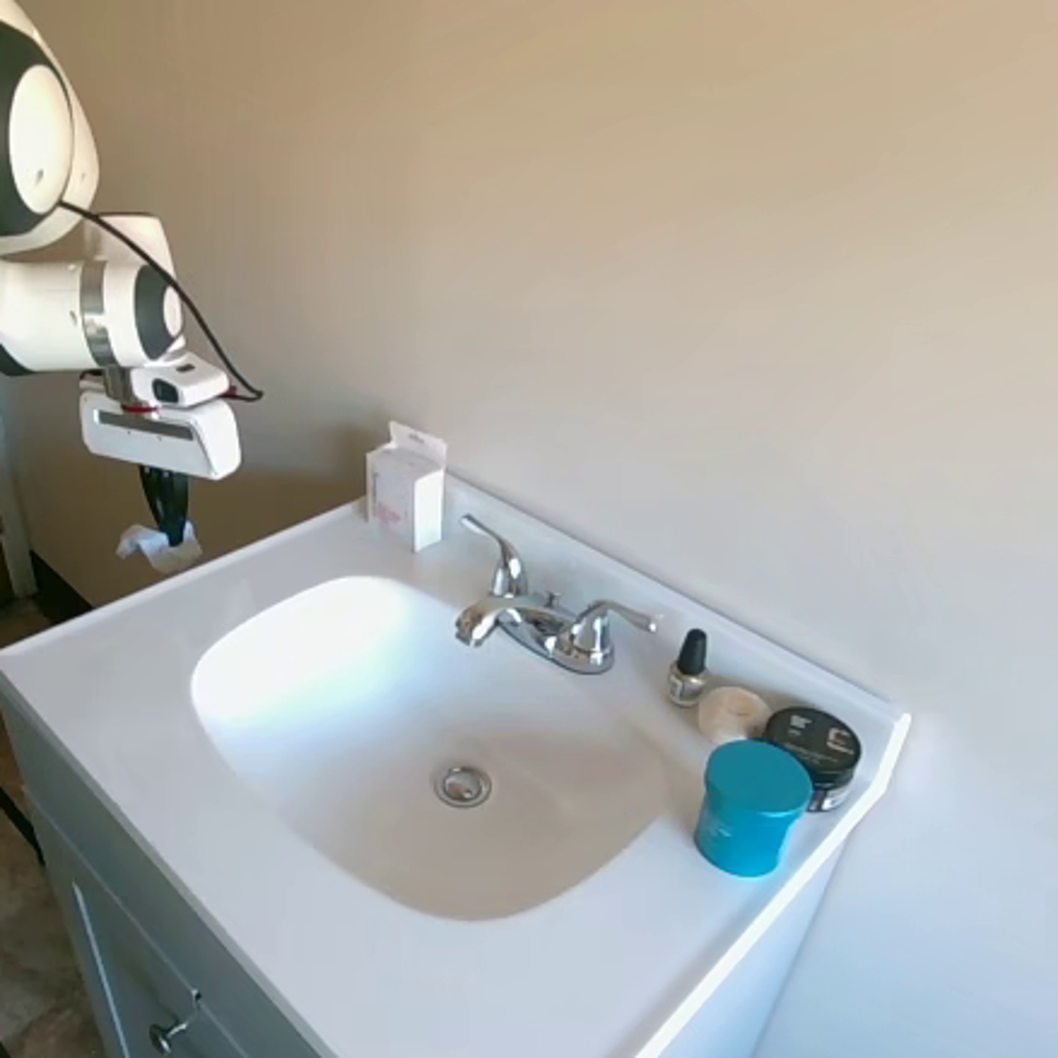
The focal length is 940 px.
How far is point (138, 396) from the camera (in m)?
0.938
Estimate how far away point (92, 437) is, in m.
1.036
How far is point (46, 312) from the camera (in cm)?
81.3
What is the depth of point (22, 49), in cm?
43.5
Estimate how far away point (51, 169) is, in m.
0.466
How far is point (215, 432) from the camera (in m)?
0.944
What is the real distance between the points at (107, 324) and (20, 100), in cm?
39.4
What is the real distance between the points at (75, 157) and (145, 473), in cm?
45.4
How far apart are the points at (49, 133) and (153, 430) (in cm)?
54.3
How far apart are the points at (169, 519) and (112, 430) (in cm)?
11.2
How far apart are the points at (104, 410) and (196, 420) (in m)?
0.145
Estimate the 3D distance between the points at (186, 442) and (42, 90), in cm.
52.6
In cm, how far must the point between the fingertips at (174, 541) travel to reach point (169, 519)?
3.6
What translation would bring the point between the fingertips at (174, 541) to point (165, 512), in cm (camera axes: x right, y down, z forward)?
-0.3, -3.1, -2.9
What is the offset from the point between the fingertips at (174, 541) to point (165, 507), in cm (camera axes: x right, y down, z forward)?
-0.2, -3.6, -3.2
